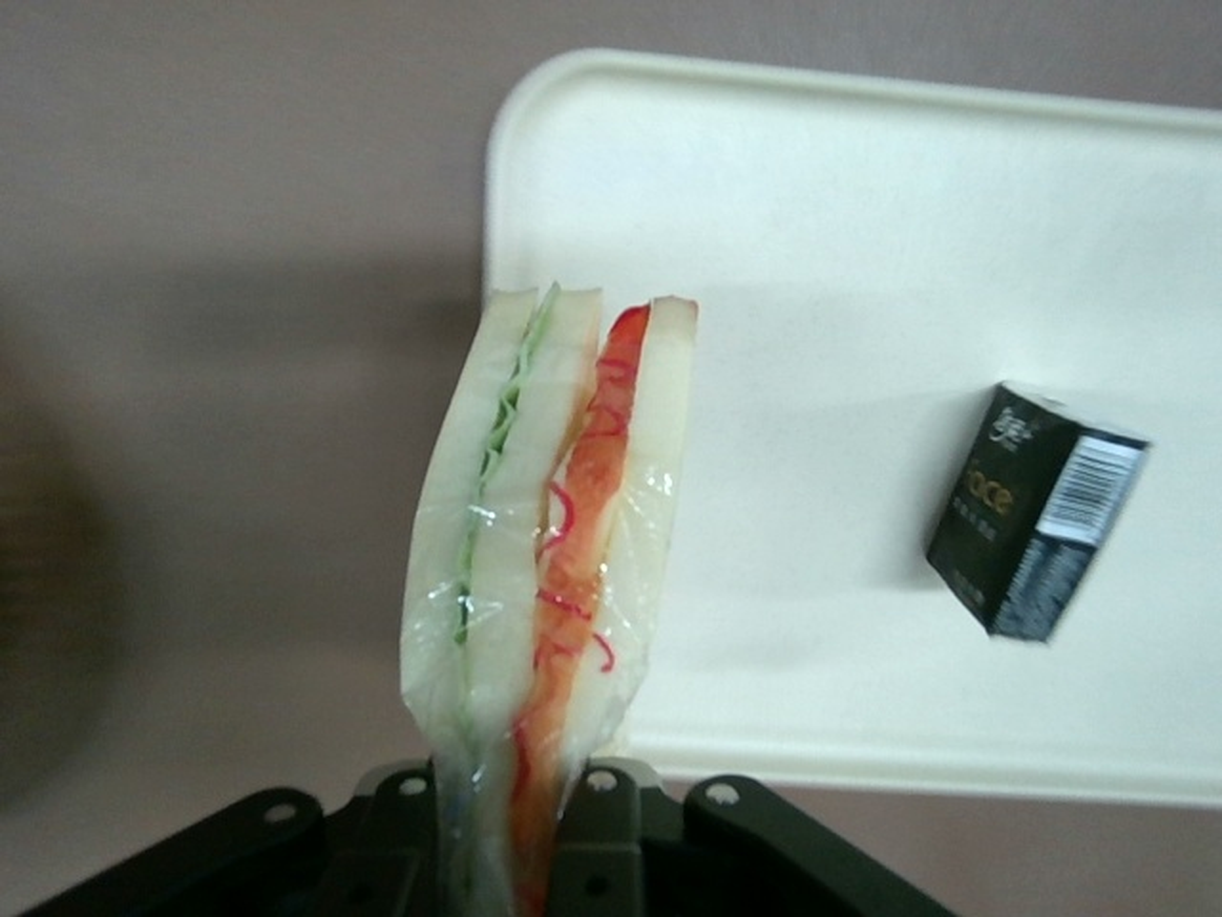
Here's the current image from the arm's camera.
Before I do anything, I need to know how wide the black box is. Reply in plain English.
Around 5.3 cm, I'd say.

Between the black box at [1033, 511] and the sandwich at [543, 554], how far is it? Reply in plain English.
17.5 cm or so.

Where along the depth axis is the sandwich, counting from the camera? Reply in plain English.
That's 12.1 cm.

